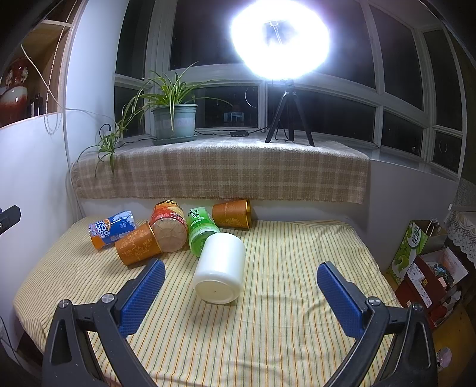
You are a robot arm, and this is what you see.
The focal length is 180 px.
width (the white jar) (m):
0.068
direct distance the green bottle at x=200, y=223–the orange cup at x=232, y=214 (m):
0.094
closer to viewer the green bottle vs the white jar:
white jar
